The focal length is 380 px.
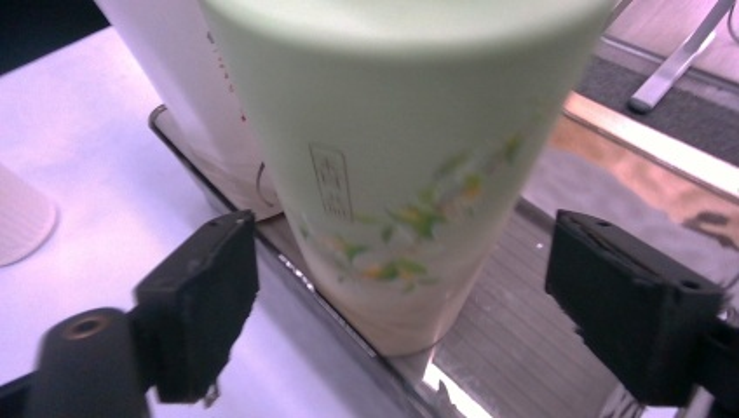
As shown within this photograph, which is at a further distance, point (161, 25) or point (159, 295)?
point (161, 25)

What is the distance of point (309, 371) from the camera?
0.655 ft

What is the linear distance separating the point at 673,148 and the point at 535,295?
0.190 meters

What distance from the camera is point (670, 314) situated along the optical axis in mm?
63

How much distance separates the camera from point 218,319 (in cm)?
7.3

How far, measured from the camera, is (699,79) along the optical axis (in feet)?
3.963

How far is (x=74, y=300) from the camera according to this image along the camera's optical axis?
22.8cm

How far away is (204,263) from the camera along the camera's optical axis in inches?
2.75

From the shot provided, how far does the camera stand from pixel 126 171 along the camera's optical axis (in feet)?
0.924

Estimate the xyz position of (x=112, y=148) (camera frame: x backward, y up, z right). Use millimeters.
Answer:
(-295, 47, -201)

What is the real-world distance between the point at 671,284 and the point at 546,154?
0.165 metres

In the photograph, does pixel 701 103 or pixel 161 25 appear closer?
pixel 161 25

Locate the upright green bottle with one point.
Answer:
(410, 175)

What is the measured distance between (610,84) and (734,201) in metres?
1.299

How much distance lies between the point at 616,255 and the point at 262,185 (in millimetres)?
180

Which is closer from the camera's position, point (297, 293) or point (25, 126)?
point (297, 293)

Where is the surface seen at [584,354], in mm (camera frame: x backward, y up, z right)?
(-197, -76, 113)

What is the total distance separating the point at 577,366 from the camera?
19.4 centimetres

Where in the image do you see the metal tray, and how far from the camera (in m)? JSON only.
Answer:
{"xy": [513, 347], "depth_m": 0.200}
